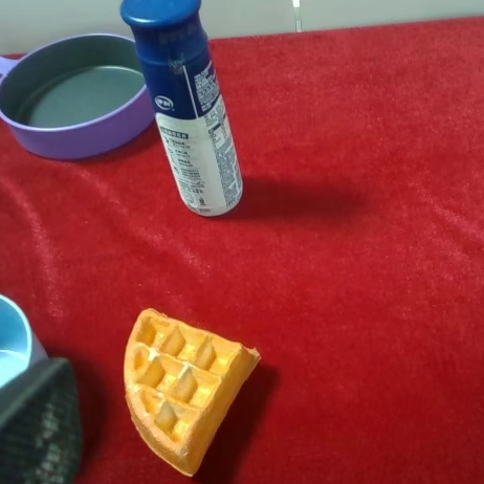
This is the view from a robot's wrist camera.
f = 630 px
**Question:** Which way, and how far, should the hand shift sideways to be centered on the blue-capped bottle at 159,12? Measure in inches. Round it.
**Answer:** 3 in to the left

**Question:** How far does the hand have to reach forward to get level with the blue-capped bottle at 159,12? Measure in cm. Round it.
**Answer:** 30 cm

